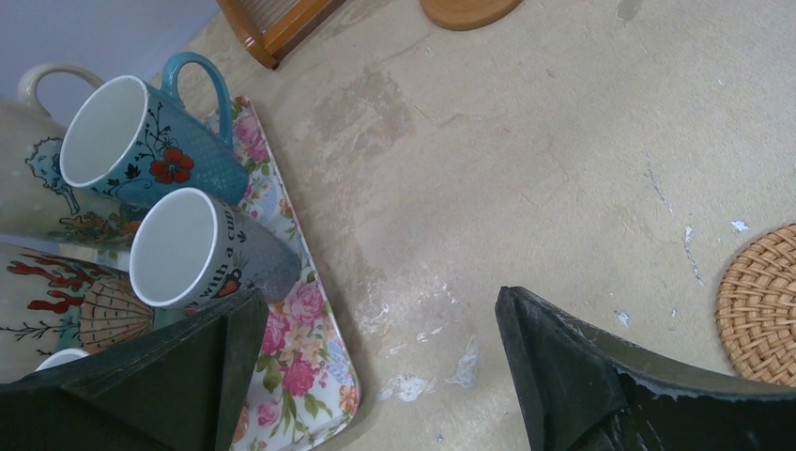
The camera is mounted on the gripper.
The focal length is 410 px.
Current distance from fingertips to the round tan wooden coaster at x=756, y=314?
17.0cm
